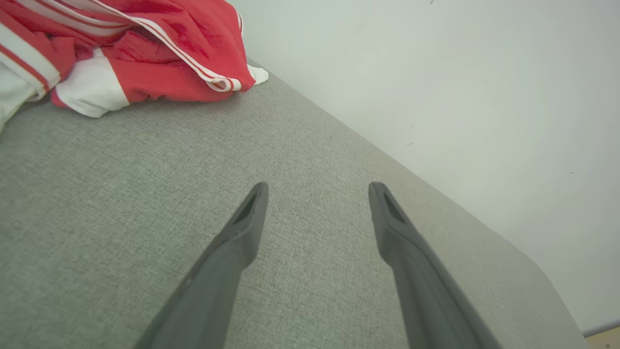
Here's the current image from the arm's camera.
From where this photo was taken, how far away is point column 354, row 39 in centimeters?
Point column 354, row 39 is at a depth of 53.8 centimetres.

From where this photo was taken, how far away is the garment @ column 140, row 43 in centimeters?
The garment @ column 140, row 43 is at a depth of 20.3 centimetres.

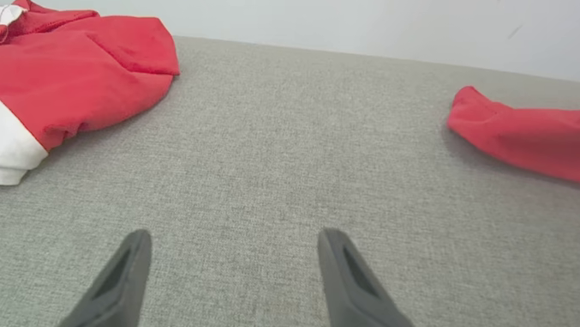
From where this photo was taken, how far away is point column 397, row 224 in centimeters?
Point column 397, row 224 is at a depth of 22.1 centimetres.

From where this photo was taken, how far away is point column 463, row 187 in centimeters?
Point column 463, row 187 is at a depth of 25.1 centimetres.

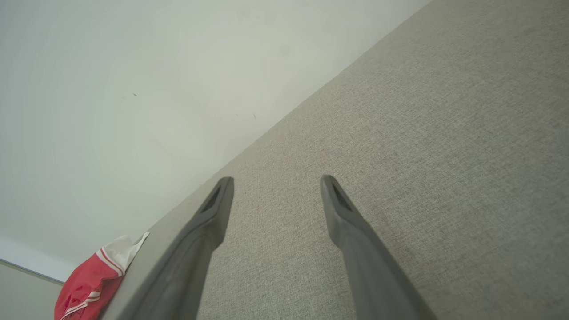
From where this photo was taken, how far away is the garment @ column 89, row 282 in centimeters?
The garment @ column 89, row 282 is at a depth of 43.0 centimetres.

From where this photo was taken, how far away is point column 177, row 145 in centimeters?
Point column 177, row 145 is at a depth of 65.2 centimetres.

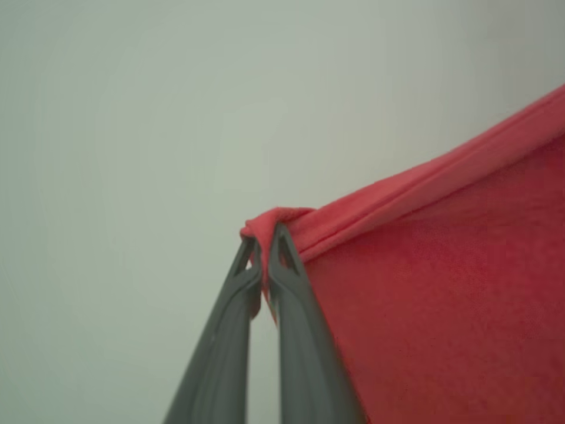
From where this photo was taken, how far away is the pale wall @ column 62, row 177 in centimeters?
The pale wall @ column 62, row 177 is at a depth of 38.3 centimetres.

From where this photo was taken, how far away is point column 10, row 35 in centimeters?
Point column 10, row 35 is at a depth of 36.9 centimetres.

